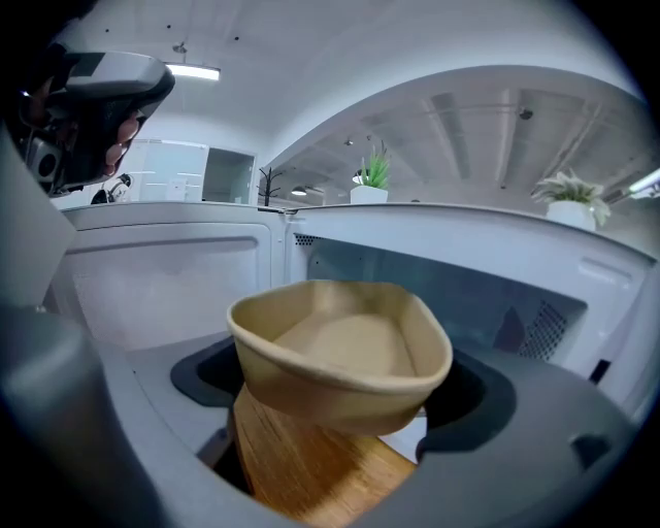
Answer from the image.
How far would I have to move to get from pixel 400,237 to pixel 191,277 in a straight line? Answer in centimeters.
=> ~23.1 cm
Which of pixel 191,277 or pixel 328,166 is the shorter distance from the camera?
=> pixel 191,277
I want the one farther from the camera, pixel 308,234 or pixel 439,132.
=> pixel 439,132
